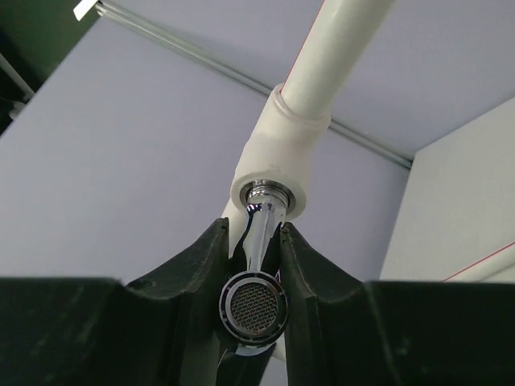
How far are the tips of the gripper jaws from the chrome faucet located at column 255, row 304? [centimeters] Reply in plain English.
Answer:
My estimate: 5.1 centimetres.
